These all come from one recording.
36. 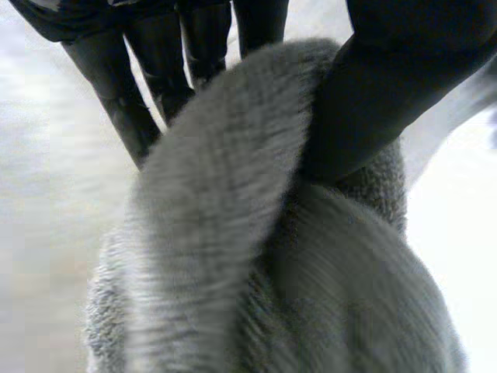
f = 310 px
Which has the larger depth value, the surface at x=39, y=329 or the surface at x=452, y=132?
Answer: the surface at x=452, y=132
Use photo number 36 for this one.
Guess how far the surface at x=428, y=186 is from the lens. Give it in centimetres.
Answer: 68.2 centimeters
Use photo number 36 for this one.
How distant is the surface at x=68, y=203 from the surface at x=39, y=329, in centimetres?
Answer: 20.5 centimeters
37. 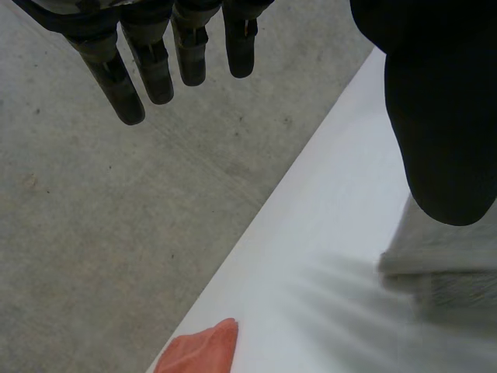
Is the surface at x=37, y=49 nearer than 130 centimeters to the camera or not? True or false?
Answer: true
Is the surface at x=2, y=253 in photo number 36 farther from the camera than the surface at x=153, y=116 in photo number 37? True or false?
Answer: false
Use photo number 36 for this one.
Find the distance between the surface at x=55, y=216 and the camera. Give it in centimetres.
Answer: 52.4 centimeters
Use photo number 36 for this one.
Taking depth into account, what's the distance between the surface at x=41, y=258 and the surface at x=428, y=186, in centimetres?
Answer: 78.0 centimeters
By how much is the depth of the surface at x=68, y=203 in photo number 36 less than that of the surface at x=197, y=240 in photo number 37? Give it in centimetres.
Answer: 14.5 centimeters
